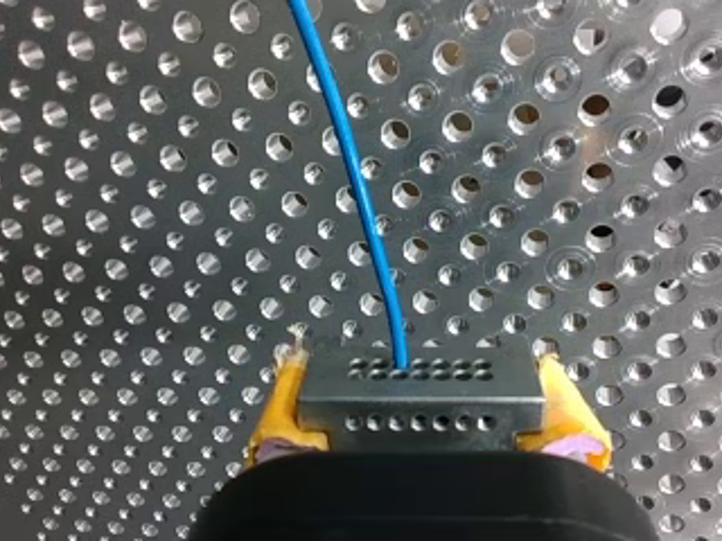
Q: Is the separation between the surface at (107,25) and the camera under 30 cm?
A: yes
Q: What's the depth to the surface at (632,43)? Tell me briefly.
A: 18.3 cm.
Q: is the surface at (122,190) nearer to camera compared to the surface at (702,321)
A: no
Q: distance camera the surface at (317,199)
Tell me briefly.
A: Somewhere near 23.2 cm.
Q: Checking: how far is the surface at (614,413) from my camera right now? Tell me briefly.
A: 23.7 cm, roughly.
